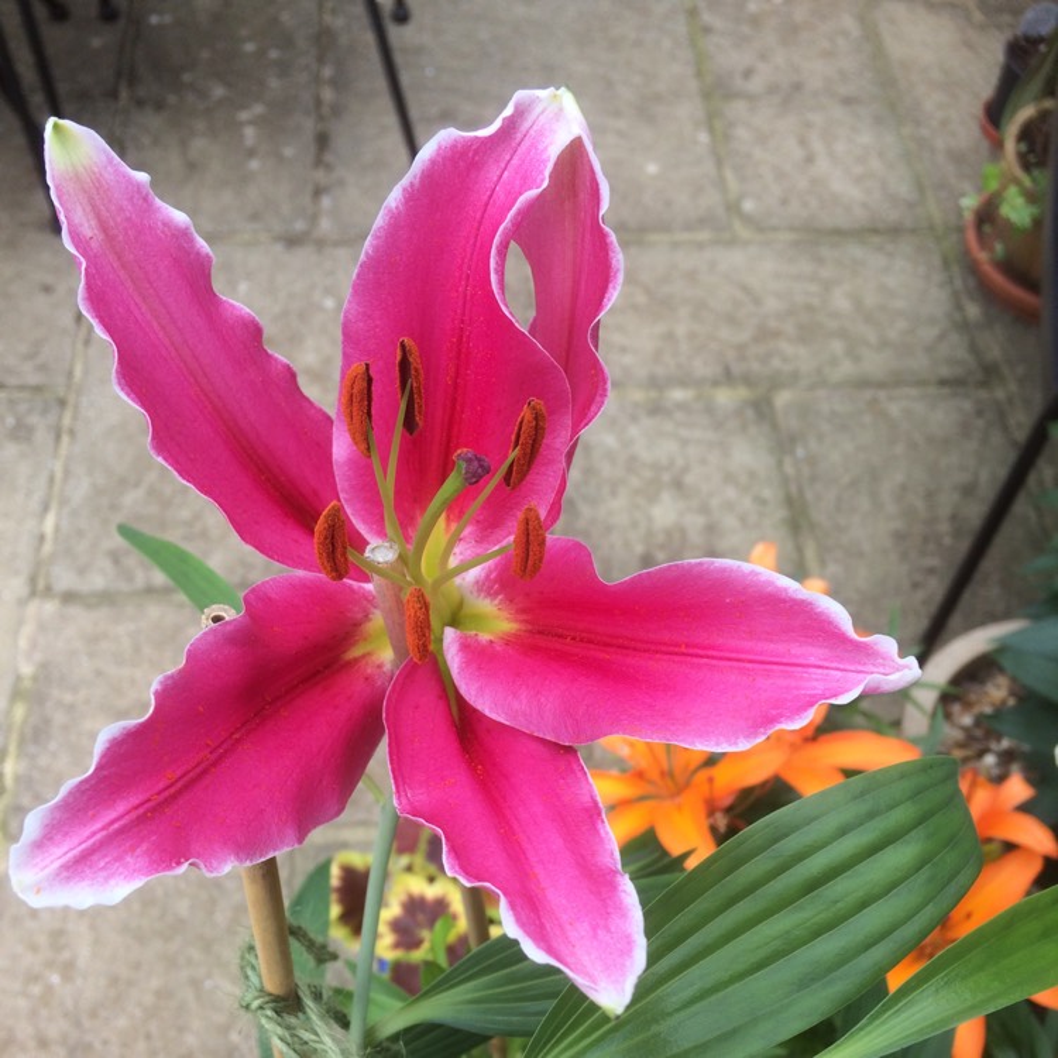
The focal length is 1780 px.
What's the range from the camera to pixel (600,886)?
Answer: About 37.0cm.
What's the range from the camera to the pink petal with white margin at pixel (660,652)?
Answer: About 39.5cm.
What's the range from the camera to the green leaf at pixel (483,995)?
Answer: About 44.6cm.
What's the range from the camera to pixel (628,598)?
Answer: About 40.0cm.
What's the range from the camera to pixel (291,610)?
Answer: About 39.8cm.
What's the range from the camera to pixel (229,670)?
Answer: About 38.2cm.
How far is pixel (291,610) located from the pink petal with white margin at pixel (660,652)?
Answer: About 8.3cm.
